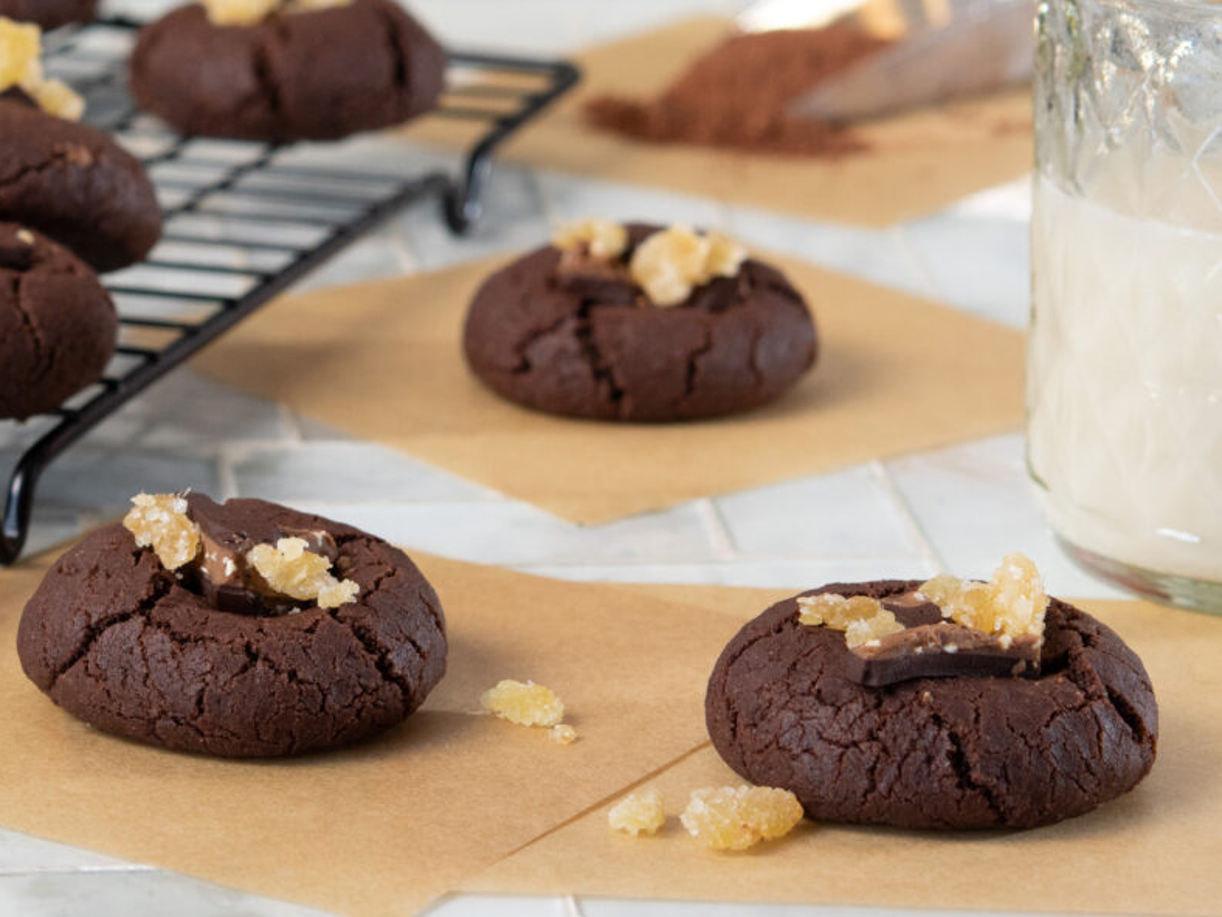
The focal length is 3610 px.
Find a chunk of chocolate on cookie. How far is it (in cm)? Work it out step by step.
Position in the image: (942, 626)
Opposite edges: (802, 622), (1042, 616)
Apparent span = sqrt((1042 - 802)**2 + (622 - 616)**2) = 240 px
Physical span ~ 2.9 cm
Distance = focal length * physical span / apparent span = 3610 * 2.9 / 240 = 43.6 cm
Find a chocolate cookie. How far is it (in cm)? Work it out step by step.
Position in the image: (934, 725)
Opposite edges: (707, 711), (1156, 734)
Apparent span = sqrt((1156 - 707)**2 + (734 - 711)**2) = 450 px
Physical span ~ 5.3 cm
Distance = focal length * physical span / apparent span = 3610 * 5.3 / 450 = 42.5 cm
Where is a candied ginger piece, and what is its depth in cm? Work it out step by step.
Position in the image: (994, 599)
Opposite edges: (920, 591), (1047, 601)
Apparent span = sqrt((1047 - 920)**2 + (601 - 591)**2) = 127 px
Physical span ~ 1.5 cm
Distance = focal length * physical span / apparent span = 3610 * 1.5 / 127 = 42.6 cm
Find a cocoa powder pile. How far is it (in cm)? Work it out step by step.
Position in the image: (746, 95)
Opposite edges: (590, 121), (889, 41)
Apparent span = sqrt((889 - 590)**2 + (121 - 41)**2) = 310 px
Physical span ~ 6.0 cm
Distance = focal length * physical span / apparent span = 3610 * 6.0 / 310 = 69.9 cm
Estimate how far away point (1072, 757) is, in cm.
42.1
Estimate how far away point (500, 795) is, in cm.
43.0
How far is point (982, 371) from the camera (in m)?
0.567
